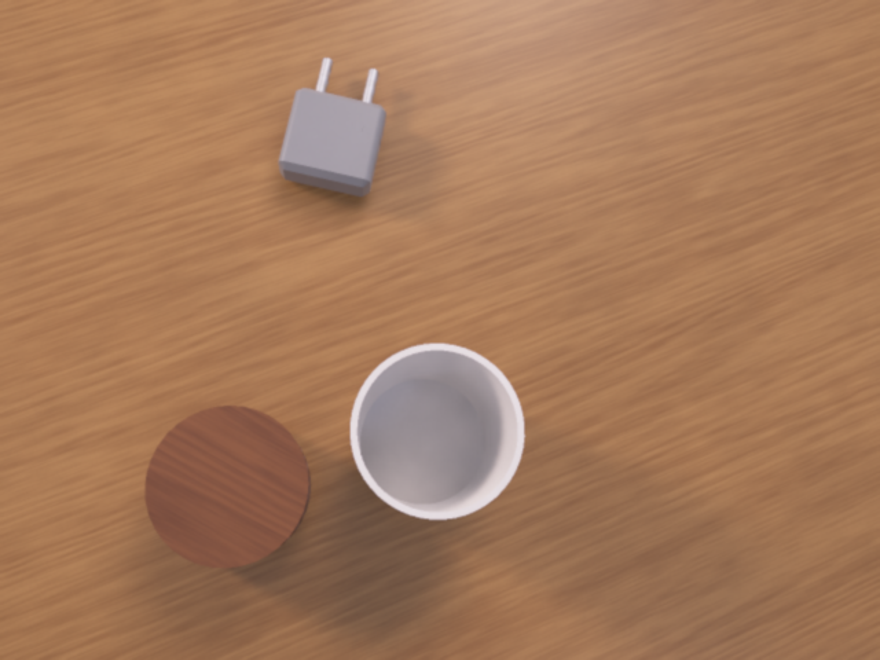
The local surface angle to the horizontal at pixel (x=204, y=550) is 0 deg.
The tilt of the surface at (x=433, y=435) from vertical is 90 deg.
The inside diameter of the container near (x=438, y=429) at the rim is 5.2 cm.
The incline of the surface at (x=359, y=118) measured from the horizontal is 0 deg.
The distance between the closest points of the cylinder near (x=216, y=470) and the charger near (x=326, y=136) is 9.4 cm.
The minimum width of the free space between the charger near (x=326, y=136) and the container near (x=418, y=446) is 7.4 cm.
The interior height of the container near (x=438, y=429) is 5.2 cm.
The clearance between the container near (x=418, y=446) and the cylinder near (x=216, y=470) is 1.7 cm.
